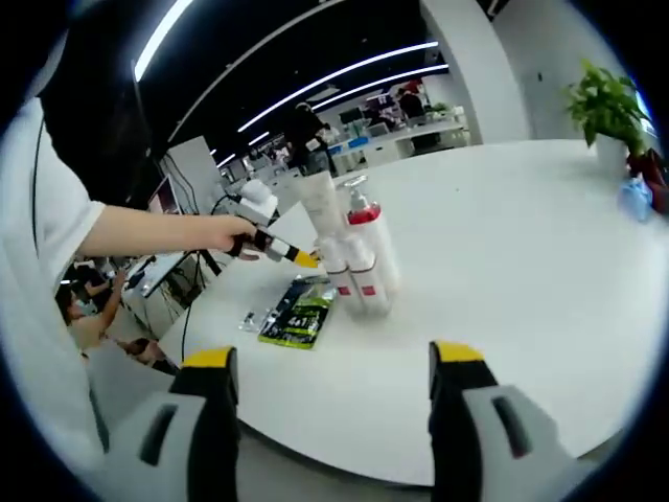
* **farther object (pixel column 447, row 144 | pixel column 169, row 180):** Pixel column 447, row 144
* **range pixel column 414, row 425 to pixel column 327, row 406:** 9.4 cm
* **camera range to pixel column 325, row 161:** 233.5 cm
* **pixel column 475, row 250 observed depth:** 29.5 cm
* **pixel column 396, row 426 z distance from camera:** 14.5 cm
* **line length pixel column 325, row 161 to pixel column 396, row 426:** 247.8 cm
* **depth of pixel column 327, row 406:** 19.0 cm
